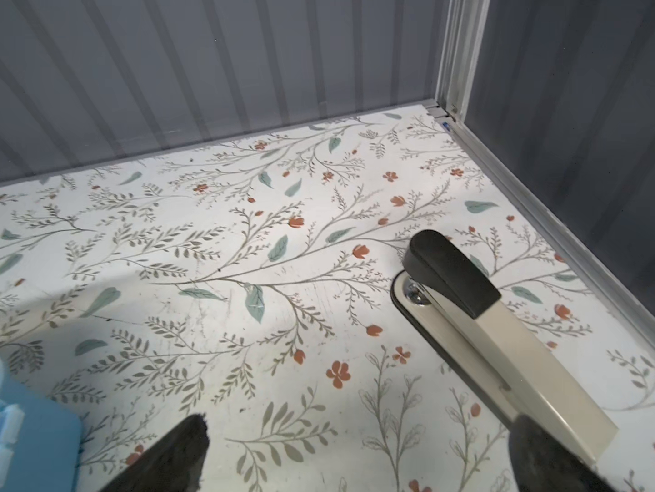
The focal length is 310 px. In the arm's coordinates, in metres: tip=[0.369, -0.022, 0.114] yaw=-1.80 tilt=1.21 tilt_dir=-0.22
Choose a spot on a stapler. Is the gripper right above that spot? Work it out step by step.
Stapler: at (445, 296)
Spot straight below the gripper: (361, 489)
Offset right in the image ~ 0.055 m
Offset up in the image ~ 0.086 m
Image right, in the arm's axes = (cos(yaw), sin(yaw)) = (cos(-1.80), sin(-1.80)) = (-0.227, -0.974)
Image up, in the arm's axes = (-sin(yaw), cos(yaw)) = (0.974, -0.227)
Move = offset right * image right + offset up * image up = 0.055 * (-0.227, -0.974) + 0.086 * (0.974, -0.227) = (0.071, -0.073) m
Goal = tip + move = (0.369, -0.022) + (0.071, -0.073) = (0.440, -0.095) m
Distance to move = sqrt(0.071**2 + (-0.073)**2) = 0.102 m
Lined up (within 0.02 m)? 0.102 >= 0.02, so no
